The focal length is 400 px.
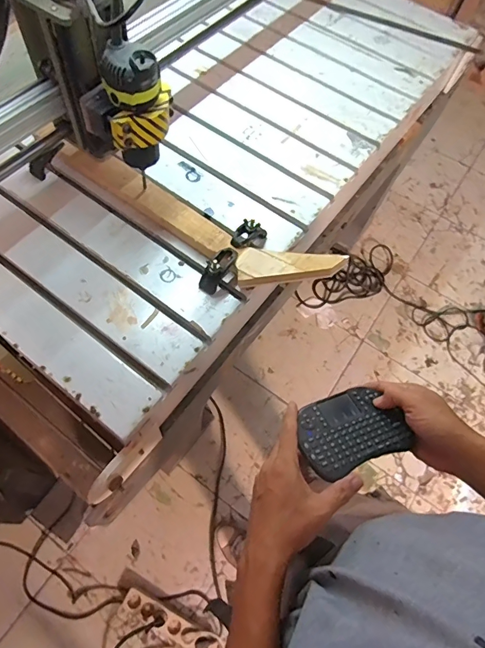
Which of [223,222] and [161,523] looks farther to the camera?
[161,523]

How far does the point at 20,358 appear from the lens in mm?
643

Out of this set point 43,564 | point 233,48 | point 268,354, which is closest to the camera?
point 233,48

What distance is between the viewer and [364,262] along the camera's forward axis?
1.704m

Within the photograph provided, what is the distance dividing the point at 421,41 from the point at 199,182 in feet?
2.615

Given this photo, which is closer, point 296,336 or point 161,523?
point 161,523

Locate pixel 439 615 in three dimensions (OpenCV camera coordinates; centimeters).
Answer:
(12.1, 18.1, 25.5)

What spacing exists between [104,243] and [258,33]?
73.2 centimetres

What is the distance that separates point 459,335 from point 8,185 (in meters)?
1.625

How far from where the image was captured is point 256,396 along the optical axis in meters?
1.448

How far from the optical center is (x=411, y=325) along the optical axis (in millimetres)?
1633

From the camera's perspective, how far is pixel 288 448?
45.1 cm

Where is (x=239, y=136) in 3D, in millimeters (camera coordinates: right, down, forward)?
(-12, -410, 877)

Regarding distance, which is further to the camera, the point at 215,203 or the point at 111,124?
the point at 215,203

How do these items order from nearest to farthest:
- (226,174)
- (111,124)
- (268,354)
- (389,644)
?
(389,644) < (111,124) < (226,174) < (268,354)

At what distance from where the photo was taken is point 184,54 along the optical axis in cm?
101.6

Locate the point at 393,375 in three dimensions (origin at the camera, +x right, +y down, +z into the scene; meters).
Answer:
(0.557, 0.195, 1.539)

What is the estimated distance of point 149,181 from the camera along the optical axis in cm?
77.4

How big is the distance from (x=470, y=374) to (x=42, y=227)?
1.526m

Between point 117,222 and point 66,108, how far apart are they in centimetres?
20.0

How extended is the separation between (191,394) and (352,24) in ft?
3.539

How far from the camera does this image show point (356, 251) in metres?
1.730

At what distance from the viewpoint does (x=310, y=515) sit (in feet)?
1.345
